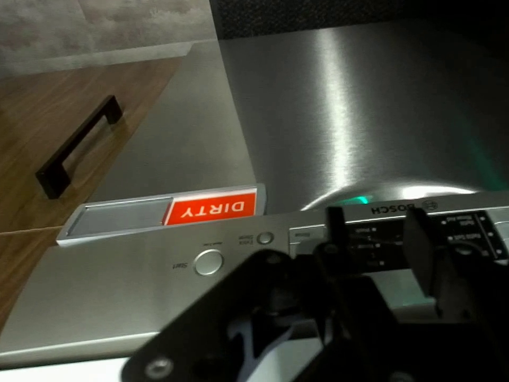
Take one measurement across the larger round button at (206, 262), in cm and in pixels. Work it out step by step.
True size ≈ 2.2 cm
Edge pixels: (194, 267), (222, 257)
Size in the image = √((222 - 194)² + (267 - 257)²) = 30 px
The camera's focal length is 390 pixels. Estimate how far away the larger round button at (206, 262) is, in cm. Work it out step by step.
Depth = focal length × true size / size in the image = 390 × 2.2 / 30 = 28.6 cm
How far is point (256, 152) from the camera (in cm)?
43.0
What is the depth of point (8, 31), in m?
0.911
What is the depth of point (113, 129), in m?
0.573
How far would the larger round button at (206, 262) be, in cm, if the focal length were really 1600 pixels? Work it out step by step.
Depth = focal length × true size / size in the image = 1600 × 2.2 / 30 = 117.3 cm
